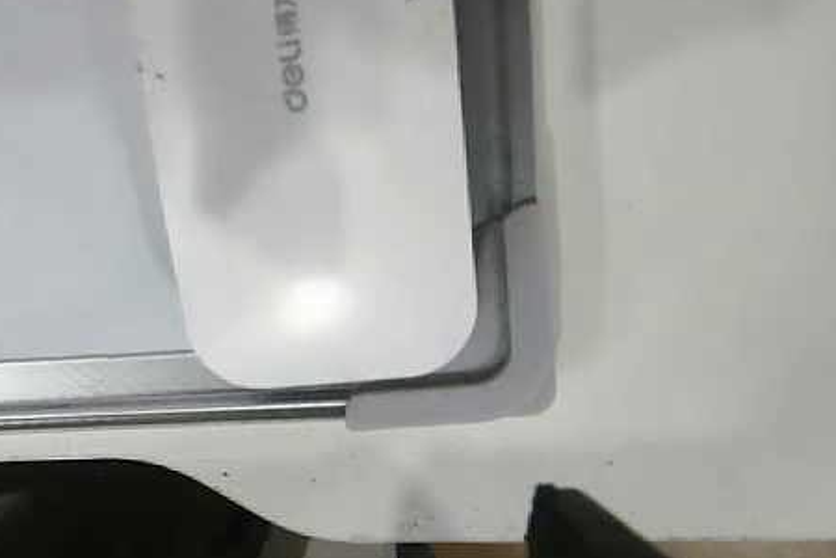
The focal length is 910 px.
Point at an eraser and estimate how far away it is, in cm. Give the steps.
Position in the image: (314, 153)
Opposite edges: (156, 171), (465, 145)
Span in pixels = sqrt((465 - 156)^2 + (171 - 145)^2) = 310 px
Real span ≈ 6.2 cm
Distance = focal length * real span / span in pixels = 910 * 6.2 / 310 = 18.2 cm
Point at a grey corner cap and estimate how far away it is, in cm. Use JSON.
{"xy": [519, 358], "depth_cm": 20.8}
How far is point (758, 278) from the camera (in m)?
0.213
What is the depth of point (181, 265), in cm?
19.1
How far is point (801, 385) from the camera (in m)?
0.217
